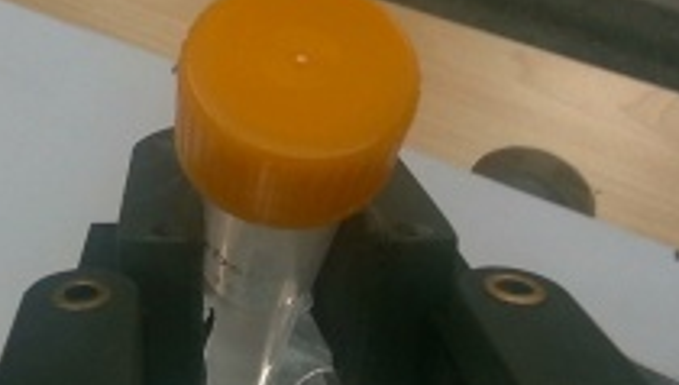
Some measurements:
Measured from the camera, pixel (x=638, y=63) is 138.0 centimeters away.
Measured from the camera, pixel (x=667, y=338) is 25.2 centimeters away.
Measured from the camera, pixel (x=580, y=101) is 33.8 centimeters away.
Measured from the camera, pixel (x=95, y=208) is 24.9 centimeters away.
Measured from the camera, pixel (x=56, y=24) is 30.1 centimeters away.
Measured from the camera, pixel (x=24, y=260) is 23.3 centimeters away.
